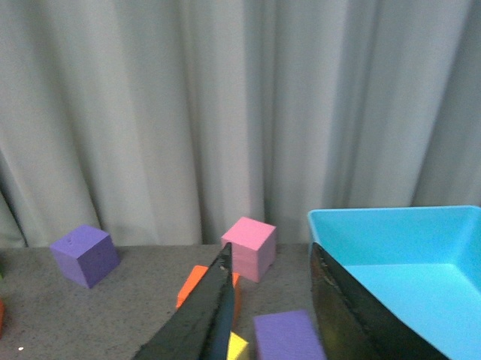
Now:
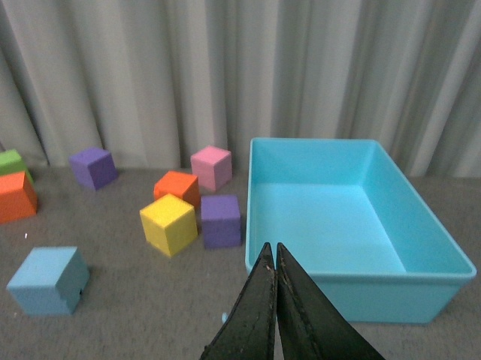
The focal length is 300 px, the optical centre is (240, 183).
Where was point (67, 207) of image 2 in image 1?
[46, 323]
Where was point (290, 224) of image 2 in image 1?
hidden
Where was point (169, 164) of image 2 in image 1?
[188, 240]
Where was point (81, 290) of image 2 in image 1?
out of view
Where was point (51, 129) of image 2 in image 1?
[27, 204]
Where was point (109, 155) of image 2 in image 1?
[107, 237]
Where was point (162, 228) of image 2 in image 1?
out of view
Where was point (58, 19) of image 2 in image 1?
[35, 59]
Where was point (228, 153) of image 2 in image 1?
[273, 229]
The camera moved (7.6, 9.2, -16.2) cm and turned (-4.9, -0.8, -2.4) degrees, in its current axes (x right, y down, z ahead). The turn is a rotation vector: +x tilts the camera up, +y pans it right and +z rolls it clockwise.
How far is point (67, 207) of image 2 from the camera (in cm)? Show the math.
Same point in image 1: (46, 323)
Lens distortion: small
Without the rotation = (46, 323) rotated by (4.9, 0.8, 2.4) degrees = (53, 284)
Disparity in y = 284 − 207 = 77 px
Pixels from centre = 284 − 183 = 101 px
Depth = (focal length × move down − pixels from centre × move ahead) ÷ disparity = (300 × 9.2 − 101 × (-16.2)) ÷ 77 = (2760 − (-1636.2)) ÷ 77 = 4396.2 ÷ 77 = 57.1 cm
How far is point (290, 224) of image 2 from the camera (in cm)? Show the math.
Same point in image 1: hidden, so can't triangulate
Estimated depth ≈ 51.2 cm
